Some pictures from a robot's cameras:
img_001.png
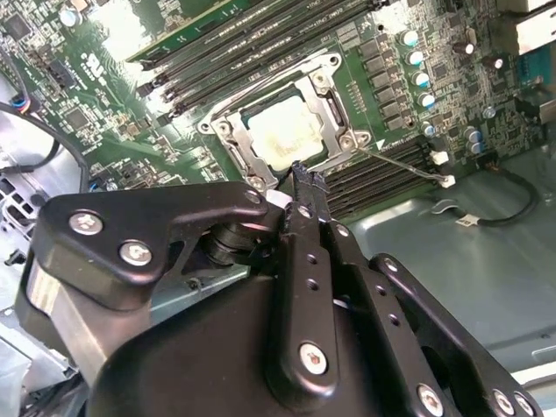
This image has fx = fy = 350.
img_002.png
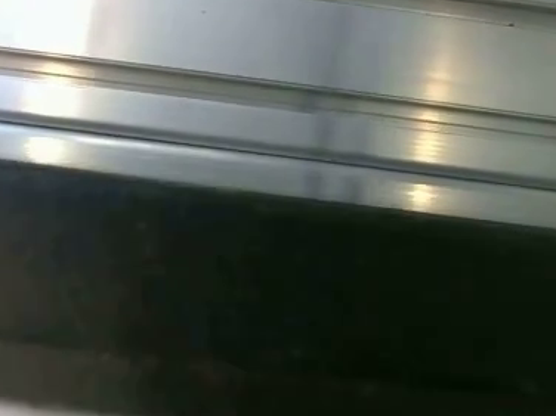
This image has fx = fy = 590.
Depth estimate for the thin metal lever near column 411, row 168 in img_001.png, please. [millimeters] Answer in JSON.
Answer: {"answer_mm": 249}
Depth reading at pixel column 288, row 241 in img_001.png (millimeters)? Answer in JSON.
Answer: {"answer_mm": 98}
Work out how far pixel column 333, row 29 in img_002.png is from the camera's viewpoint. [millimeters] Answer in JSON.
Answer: {"answer_mm": 202}
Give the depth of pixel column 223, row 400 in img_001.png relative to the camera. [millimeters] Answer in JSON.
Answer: {"answer_mm": 55}
